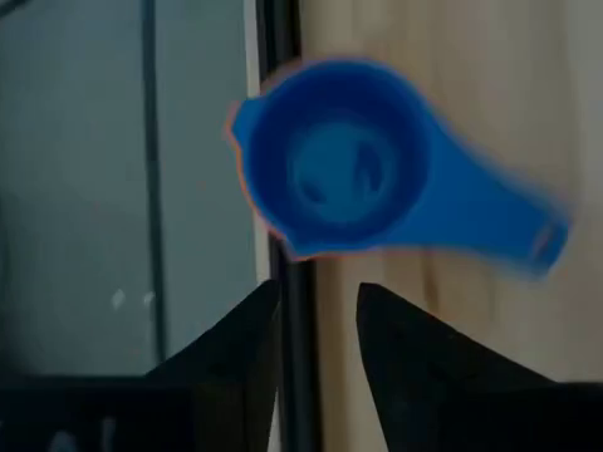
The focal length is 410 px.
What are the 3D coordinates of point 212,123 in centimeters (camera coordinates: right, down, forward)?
(-29.4, -33.8, 133.8)

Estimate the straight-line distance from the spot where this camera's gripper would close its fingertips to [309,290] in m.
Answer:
0.131

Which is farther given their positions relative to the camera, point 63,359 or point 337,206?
point 63,359

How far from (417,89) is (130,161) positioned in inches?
62.75

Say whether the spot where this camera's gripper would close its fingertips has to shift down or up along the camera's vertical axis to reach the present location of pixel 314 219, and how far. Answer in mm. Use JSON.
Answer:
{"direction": "up", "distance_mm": 23}

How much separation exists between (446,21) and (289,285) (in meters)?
0.160

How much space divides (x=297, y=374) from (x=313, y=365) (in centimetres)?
1.1

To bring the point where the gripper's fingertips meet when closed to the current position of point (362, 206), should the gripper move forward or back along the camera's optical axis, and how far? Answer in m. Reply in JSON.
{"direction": "forward", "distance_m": 0.074}

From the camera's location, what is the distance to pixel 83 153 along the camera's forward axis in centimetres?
175.5

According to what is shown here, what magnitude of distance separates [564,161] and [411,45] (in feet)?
0.306

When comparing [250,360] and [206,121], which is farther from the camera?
[206,121]

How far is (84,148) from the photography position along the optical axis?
1751 millimetres

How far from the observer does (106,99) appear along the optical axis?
1694 millimetres

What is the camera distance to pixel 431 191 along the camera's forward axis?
159 mm

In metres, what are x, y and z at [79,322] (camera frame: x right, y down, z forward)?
(-0.976, 0.423, 1.744)

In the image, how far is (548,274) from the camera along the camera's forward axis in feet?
0.598

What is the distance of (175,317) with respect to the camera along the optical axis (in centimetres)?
141.5

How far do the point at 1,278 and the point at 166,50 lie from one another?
60.56 inches

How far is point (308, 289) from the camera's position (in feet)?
0.785

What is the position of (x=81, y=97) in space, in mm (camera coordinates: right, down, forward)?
(-985, -575, 1778)

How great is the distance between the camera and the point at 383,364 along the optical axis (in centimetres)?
8.5

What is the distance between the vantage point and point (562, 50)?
181mm

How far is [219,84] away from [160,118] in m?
0.290

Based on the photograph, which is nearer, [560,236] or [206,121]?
[560,236]

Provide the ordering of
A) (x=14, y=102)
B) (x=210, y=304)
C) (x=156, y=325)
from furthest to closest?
(x=14, y=102) > (x=156, y=325) > (x=210, y=304)

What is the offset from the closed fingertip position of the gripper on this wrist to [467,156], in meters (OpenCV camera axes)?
(0.057, -0.047, 0.049)

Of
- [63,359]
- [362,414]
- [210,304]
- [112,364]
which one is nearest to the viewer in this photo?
[362,414]
